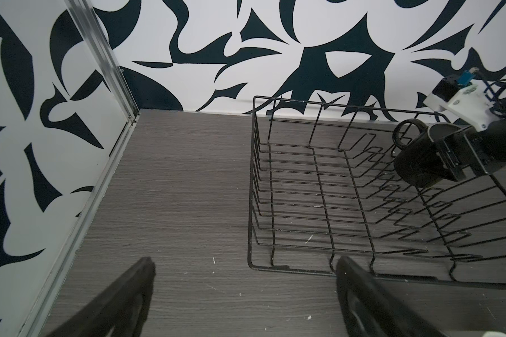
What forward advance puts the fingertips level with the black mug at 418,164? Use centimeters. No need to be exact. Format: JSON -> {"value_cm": 21}
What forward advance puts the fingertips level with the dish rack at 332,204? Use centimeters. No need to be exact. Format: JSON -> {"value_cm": 27}
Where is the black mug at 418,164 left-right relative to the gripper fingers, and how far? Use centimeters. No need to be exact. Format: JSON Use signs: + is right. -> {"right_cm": 29}
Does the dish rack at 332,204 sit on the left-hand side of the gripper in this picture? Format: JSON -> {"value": false}
